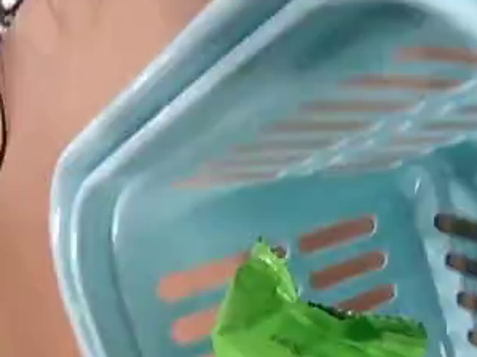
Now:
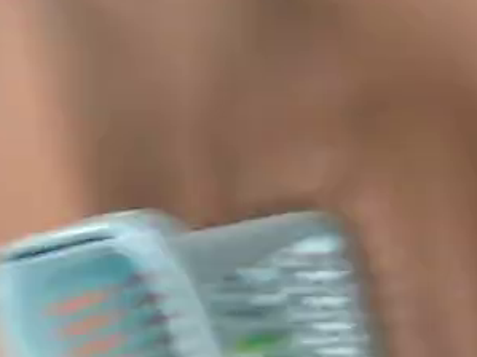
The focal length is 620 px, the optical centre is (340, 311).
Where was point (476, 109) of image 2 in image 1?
out of view
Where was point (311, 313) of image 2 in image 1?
out of view
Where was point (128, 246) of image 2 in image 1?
out of view
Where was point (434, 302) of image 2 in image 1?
out of view
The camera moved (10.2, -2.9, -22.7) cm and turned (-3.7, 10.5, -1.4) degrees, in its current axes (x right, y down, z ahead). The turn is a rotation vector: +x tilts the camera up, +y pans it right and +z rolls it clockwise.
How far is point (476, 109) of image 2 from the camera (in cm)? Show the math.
Same point in image 1: out of view, so can't triangulate
Depth ≈ 37.5 cm
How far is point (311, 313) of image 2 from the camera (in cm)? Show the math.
Same point in image 1: out of view, so can't triangulate
Depth ≈ 50.5 cm
